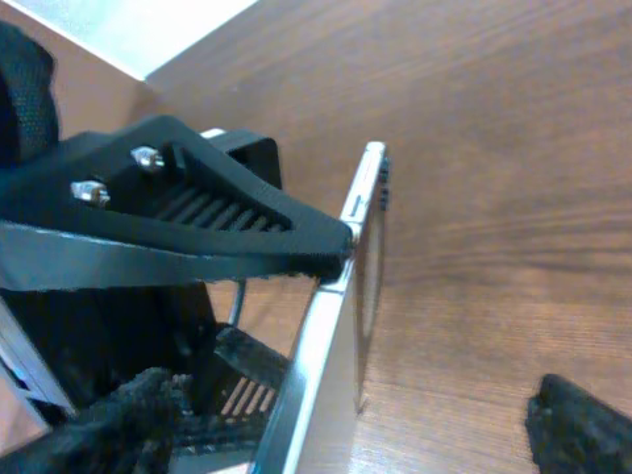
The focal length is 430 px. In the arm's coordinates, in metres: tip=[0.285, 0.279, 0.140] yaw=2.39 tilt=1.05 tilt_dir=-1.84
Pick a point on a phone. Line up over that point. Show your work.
Phone: at (331, 328)
Spot straight below the gripper: (358, 392)
Gap right in the picture ≈ 0.001 m
Gap up in the picture ≈ 0.012 m
Picture right, in the arm's axes = (cos(yaw), sin(yaw)) = (cos(2.39), sin(2.39)) = (-0.731, 0.683)
Picture up, in the arm's axes = (-sin(yaw), cos(yaw)) = (-0.683, -0.731)
Move = gap right × picture right + gap up × picture up = 0.001 × (-0.731, 0.683) + 0.012 × (-0.683, -0.731) = (-0.009, -0.008) m
Target = tip + move = (0.285, 0.279) + (-0.009, -0.008) = (0.276, 0.271) m
Length of the move = √((-0.009)² + (-0.008)²) = 0.012 m
Lined up before the move (within 0.02 m)? 0.012 < 0.02, so yes
